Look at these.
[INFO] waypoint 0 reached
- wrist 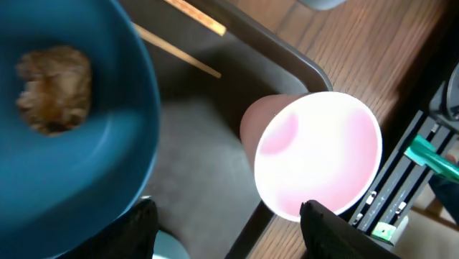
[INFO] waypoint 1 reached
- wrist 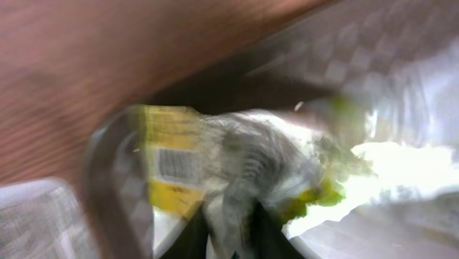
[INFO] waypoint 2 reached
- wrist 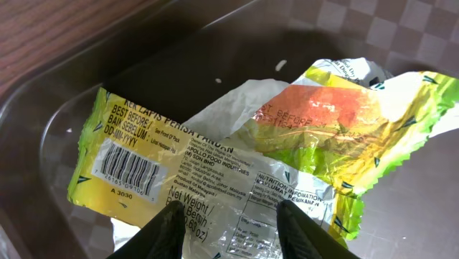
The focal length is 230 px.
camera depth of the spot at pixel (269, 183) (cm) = 9
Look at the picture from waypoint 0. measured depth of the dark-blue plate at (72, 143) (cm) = 18
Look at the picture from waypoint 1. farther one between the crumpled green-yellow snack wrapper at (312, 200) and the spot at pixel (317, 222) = spot at pixel (317, 222)
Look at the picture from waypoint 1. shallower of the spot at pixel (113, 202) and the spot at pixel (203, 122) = spot at pixel (203, 122)
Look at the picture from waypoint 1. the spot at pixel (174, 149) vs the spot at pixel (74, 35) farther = spot at pixel (74, 35)
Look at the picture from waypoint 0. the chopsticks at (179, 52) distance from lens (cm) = 18
